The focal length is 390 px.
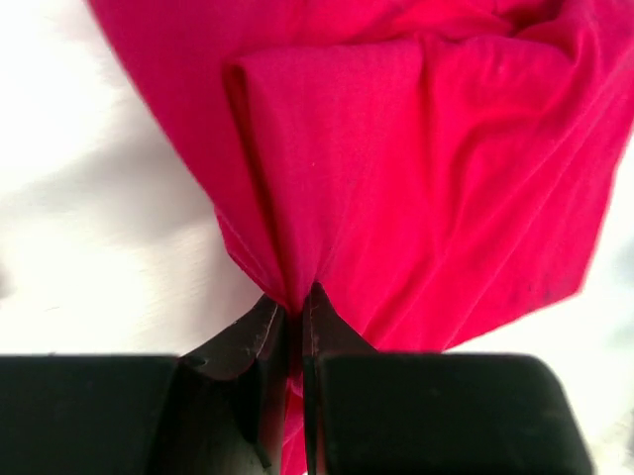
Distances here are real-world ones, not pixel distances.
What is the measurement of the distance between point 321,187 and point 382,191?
0.145 ft

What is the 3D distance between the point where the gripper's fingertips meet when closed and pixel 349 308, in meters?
0.071

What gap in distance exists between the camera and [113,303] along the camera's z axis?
186mm

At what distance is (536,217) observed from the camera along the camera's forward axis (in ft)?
0.882

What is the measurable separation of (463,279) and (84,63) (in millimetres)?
234

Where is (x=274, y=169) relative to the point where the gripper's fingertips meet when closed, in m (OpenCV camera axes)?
(-0.010, -0.047, 0.010)

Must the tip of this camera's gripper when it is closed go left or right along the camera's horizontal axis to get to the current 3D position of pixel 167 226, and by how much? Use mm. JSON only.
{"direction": "left", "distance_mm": 63}

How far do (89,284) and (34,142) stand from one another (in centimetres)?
6.6

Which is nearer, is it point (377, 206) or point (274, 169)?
point (274, 169)

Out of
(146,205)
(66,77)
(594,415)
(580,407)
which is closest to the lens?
(66,77)

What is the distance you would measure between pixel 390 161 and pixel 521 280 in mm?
161

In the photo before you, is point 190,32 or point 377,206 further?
point 377,206

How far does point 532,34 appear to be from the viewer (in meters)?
0.211

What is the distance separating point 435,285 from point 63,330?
0.209 meters

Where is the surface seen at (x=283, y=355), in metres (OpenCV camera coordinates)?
(-0.008, 0.032, 0.109)

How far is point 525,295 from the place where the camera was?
296 millimetres

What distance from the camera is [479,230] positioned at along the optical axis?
24.1cm

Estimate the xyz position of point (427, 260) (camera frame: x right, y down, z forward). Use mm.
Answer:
(68, 10, 231)

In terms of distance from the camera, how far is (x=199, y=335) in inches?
8.26

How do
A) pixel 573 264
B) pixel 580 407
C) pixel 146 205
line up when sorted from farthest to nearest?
pixel 580 407
pixel 573 264
pixel 146 205

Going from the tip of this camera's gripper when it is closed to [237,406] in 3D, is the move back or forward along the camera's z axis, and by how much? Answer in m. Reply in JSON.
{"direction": "back", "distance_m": 0.099}

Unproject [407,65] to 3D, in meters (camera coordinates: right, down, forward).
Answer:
(0.045, -0.085, 0.183)

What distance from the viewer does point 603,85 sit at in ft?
0.746

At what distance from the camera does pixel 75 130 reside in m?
0.154

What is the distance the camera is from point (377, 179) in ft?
0.649

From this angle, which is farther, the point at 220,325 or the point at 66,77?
the point at 220,325

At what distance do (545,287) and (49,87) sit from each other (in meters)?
0.336
